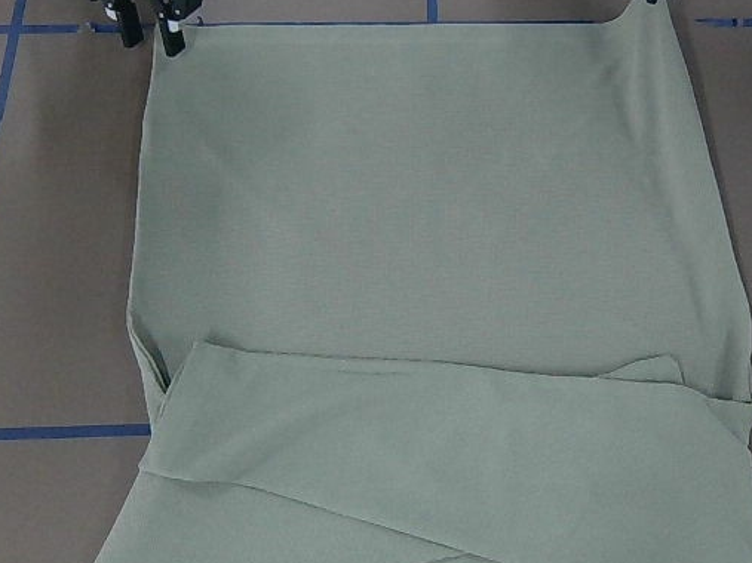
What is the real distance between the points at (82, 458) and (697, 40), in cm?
66.9
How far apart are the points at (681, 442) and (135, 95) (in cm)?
58.5
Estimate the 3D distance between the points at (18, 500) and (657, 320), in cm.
52.9
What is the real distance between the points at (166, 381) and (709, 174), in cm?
48.7
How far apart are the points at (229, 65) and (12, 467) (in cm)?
40.4
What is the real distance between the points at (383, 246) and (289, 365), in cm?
13.2
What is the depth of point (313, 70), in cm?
96.7
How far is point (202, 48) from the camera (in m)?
0.97
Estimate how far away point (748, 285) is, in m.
0.88
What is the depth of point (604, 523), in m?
0.80
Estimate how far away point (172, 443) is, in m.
0.79
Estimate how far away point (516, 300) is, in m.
0.88
